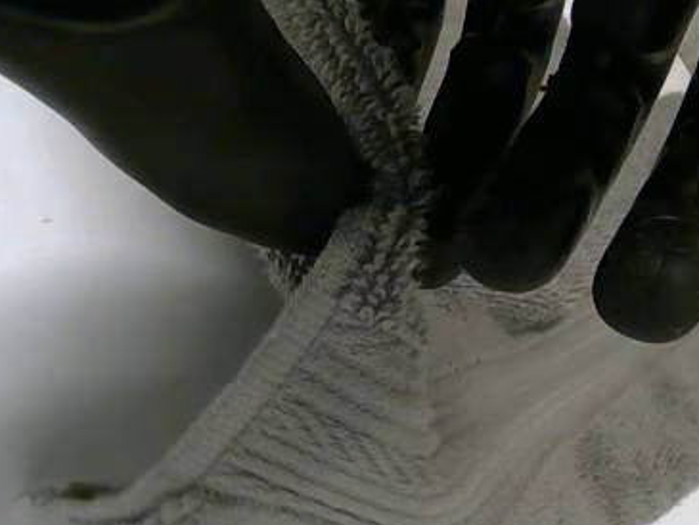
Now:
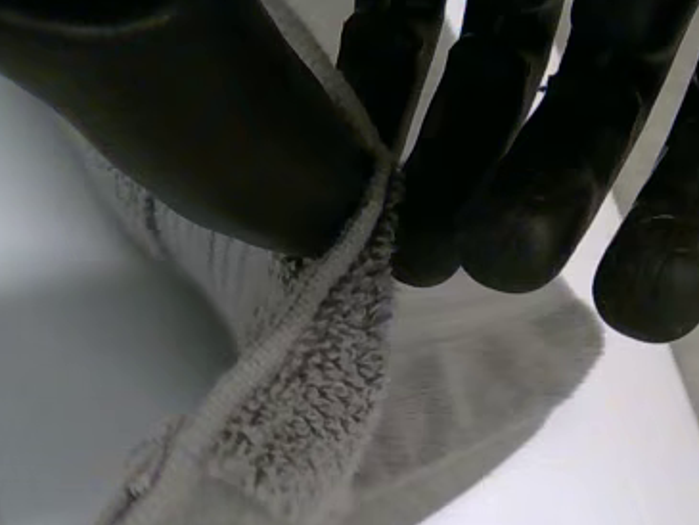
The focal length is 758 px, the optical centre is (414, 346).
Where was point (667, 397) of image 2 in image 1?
out of view
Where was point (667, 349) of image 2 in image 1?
out of view
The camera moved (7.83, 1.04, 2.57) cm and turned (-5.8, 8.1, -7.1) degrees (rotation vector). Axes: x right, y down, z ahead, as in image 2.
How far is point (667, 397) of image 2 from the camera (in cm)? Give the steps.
Match in image 1: out of view, so can't triangulate
Depth ≈ 59.7 cm
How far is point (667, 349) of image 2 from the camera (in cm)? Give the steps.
Match in image 1: out of view, so can't triangulate
Depth ≈ 63.4 cm
